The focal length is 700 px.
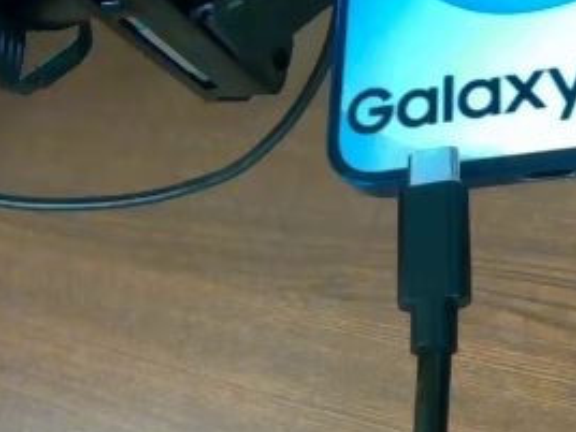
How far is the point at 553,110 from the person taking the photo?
0.343 feet

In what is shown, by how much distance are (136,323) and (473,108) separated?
1.280 ft

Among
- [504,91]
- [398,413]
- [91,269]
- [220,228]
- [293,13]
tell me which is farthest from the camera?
[91,269]

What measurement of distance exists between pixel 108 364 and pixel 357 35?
38.3cm

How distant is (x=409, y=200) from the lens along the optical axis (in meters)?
0.107

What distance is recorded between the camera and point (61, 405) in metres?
0.474

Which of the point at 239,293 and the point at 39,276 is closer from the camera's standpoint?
the point at 239,293

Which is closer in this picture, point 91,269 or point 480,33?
point 480,33

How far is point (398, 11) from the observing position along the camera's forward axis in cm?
12.6

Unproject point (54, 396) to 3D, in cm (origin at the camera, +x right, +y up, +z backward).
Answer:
(-14.4, -11.6, -47.9)

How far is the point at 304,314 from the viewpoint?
41.6cm

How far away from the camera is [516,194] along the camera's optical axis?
14.97 inches

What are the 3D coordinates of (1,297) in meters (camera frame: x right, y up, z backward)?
(-0.194, -0.058, -0.537)

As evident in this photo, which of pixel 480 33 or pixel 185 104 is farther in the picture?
pixel 185 104

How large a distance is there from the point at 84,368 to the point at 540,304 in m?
0.292

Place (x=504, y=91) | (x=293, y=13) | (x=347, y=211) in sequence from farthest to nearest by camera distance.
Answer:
(x=347, y=211) > (x=293, y=13) > (x=504, y=91)

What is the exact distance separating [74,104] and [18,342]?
7.38 inches

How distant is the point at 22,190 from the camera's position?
57.3cm

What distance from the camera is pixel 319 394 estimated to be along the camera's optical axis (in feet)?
1.282

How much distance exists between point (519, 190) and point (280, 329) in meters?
0.161

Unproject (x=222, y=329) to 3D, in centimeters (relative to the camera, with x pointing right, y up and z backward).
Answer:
(-3.7, -6.9, -43.9)

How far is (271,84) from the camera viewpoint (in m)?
0.190

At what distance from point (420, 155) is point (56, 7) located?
117 millimetres
